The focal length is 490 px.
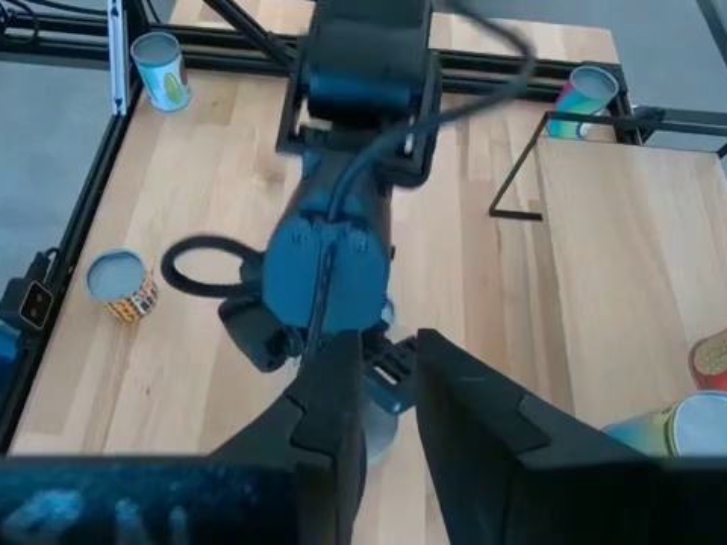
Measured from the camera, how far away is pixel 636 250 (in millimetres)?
477

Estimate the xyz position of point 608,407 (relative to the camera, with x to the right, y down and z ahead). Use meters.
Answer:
(0.196, 0.109, 0.403)

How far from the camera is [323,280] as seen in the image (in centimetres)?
22.4

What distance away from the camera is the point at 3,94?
1.802m

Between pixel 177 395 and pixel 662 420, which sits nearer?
pixel 662 420

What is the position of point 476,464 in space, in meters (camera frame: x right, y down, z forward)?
(0.016, 0.028, 0.072)

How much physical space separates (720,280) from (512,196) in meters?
0.273

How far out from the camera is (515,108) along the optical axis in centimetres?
76.5

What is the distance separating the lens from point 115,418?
1.626ft

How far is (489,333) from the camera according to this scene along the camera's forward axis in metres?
0.587

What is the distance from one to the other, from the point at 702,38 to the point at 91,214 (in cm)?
291.2

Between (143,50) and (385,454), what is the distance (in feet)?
1.983

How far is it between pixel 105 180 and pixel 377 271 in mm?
558

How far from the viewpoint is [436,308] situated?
595mm

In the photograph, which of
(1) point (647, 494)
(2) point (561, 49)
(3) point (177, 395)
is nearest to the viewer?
(1) point (647, 494)

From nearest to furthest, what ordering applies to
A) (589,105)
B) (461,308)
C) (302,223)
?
(302,223) < (461,308) < (589,105)

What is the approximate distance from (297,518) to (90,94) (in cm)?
222.7

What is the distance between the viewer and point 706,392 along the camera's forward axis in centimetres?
31.6

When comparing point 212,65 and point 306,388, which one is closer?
point 306,388

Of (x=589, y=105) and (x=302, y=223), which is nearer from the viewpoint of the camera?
(x=302, y=223)

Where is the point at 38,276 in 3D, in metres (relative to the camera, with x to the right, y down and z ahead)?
(-0.365, 0.004, 0.517)

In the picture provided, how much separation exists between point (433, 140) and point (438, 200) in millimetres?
415

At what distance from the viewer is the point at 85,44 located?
730 millimetres
